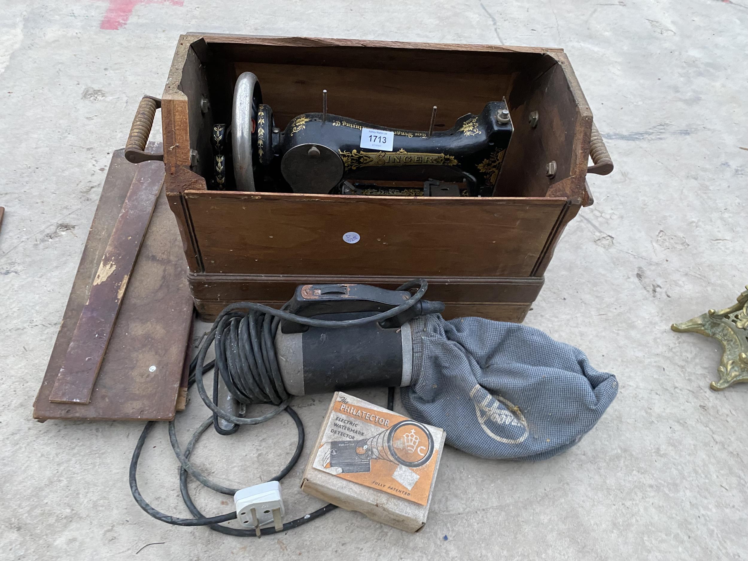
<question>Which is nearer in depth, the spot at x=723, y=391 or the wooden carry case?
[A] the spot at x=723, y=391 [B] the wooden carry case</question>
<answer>B</answer>
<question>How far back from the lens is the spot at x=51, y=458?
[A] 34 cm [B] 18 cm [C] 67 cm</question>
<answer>C</answer>
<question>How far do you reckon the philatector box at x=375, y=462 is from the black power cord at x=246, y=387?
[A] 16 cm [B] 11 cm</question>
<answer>A</answer>
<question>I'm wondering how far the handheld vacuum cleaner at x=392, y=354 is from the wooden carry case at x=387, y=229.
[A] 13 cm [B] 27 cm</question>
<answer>A</answer>
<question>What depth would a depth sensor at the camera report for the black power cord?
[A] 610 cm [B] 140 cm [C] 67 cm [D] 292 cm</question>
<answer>C</answer>
